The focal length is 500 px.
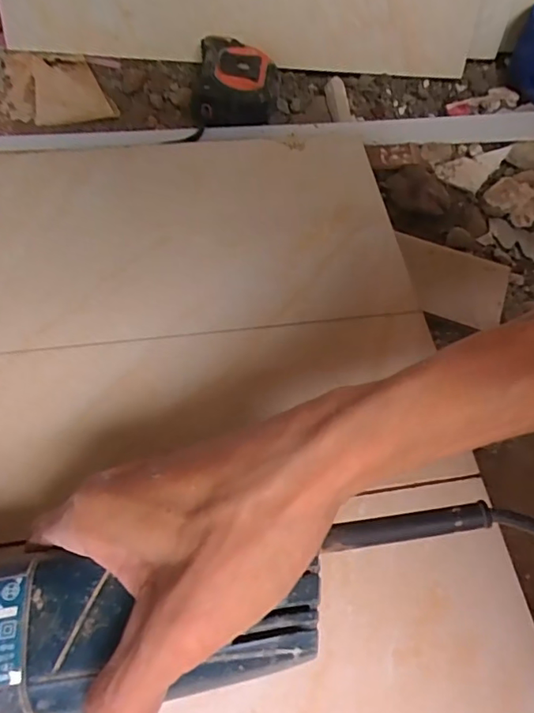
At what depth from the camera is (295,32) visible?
56.1 centimetres

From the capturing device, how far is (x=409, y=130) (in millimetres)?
532

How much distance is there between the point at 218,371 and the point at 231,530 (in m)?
0.161

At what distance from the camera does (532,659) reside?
25.4cm

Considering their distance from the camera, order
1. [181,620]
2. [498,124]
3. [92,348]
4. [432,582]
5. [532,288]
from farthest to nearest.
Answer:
[498,124] > [532,288] > [92,348] > [432,582] > [181,620]

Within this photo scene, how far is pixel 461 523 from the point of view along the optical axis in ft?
0.709

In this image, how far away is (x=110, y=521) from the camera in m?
0.187

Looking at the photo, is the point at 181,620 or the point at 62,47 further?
the point at 62,47

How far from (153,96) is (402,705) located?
550 mm

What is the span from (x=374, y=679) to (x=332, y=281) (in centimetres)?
24.1

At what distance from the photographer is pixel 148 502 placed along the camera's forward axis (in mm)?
184

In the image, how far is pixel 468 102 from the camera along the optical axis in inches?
22.29

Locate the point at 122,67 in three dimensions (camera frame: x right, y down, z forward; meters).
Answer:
(-0.151, -0.303, 0.527)

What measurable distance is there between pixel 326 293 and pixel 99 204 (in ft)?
0.615

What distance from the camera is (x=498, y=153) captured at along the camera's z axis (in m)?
0.536

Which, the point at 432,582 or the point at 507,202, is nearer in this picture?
the point at 432,582

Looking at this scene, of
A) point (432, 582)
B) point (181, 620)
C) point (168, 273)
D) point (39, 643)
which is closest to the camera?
point (181, 620)

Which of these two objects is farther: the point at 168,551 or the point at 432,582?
the point at 432,582

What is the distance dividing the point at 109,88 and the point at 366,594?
0.525 meters

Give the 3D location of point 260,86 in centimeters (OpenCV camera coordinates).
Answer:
(-0.7, -26.4, 49.3)

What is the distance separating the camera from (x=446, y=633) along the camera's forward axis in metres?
0.258

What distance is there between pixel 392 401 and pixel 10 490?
0.217m

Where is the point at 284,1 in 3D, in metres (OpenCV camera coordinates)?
(0.019, -0.371, 0.526)
